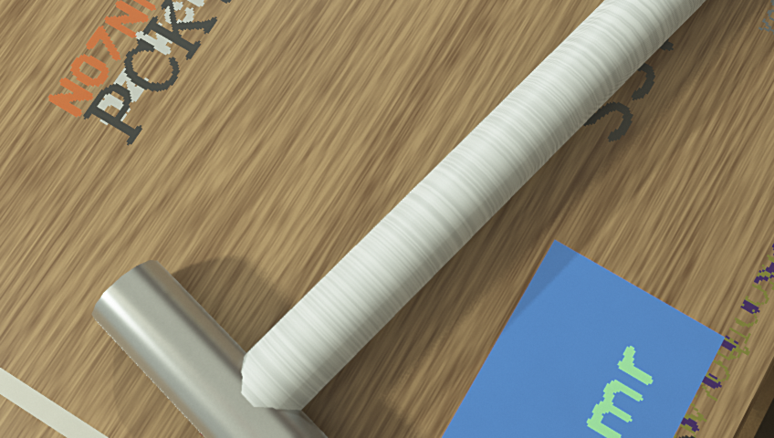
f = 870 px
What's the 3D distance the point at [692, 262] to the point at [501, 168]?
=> 7.6 centimeters
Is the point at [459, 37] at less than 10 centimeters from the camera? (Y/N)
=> N
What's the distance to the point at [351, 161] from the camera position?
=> 30.2 centimeters
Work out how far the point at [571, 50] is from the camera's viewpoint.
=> 28.5 centimeters
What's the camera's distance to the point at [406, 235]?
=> 27.0 centimeters
